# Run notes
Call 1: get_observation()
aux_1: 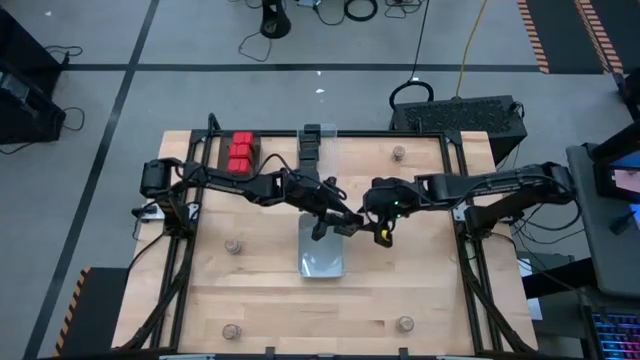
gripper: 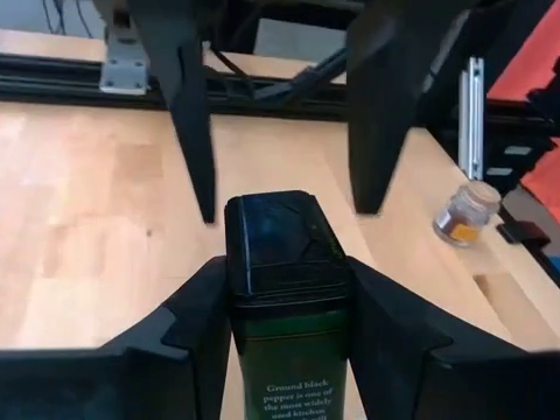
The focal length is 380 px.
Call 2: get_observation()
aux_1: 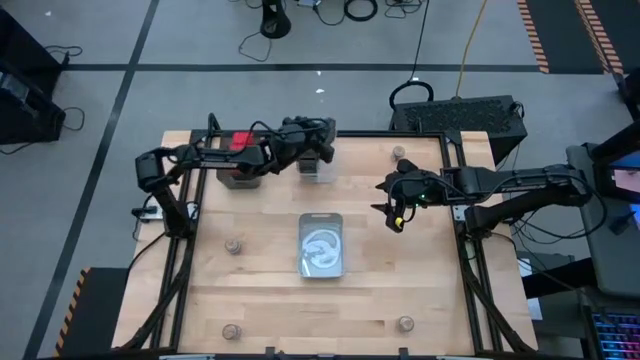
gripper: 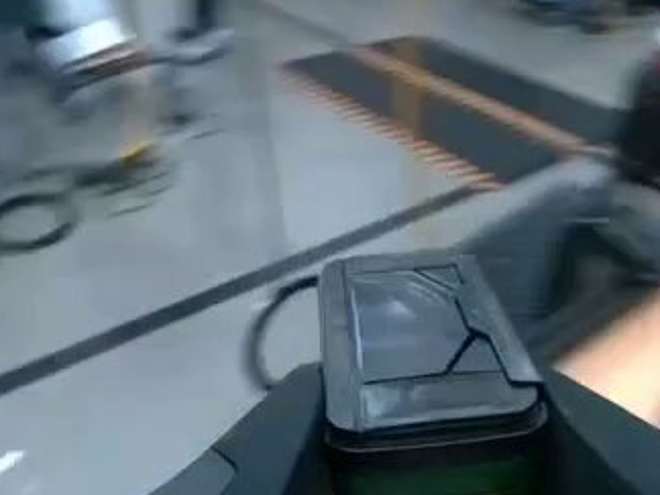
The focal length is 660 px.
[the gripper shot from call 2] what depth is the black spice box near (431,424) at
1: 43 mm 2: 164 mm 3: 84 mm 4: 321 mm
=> 3
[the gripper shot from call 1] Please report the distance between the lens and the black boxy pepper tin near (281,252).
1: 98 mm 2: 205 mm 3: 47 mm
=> 1
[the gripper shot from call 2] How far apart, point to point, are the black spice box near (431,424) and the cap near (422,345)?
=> 16 mm
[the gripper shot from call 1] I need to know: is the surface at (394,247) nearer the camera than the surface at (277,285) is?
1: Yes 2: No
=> 2
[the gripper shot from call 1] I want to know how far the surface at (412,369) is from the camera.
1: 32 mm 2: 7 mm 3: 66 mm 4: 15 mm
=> 3
